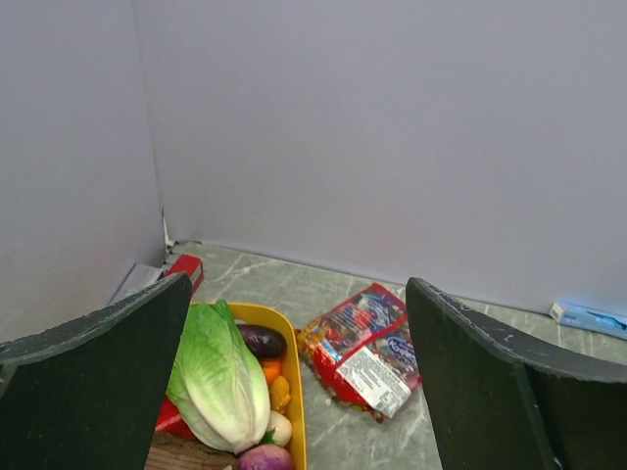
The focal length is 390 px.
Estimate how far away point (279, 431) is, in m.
0.450
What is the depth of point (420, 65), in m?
0.515
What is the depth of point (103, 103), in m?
0.491
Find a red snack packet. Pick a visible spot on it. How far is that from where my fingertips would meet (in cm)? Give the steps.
Where the fingertips would meet: pixel (296, 283), depth ≈ 14.9 cm
Red snack packet: pixel (358, 348), depth ≈ 58.5 cm
Ahead = object depth − fingertip depth = 58.5 − 14.9 = 43.6 cm
Right of the fingertips ≈ 7.6 cm
Down from the fingertips ≈ 15.1 cm
Distance = √(ahead² + right² + down²) = √(43.6² + 7.6² + 15.1²) = 46.8 cm
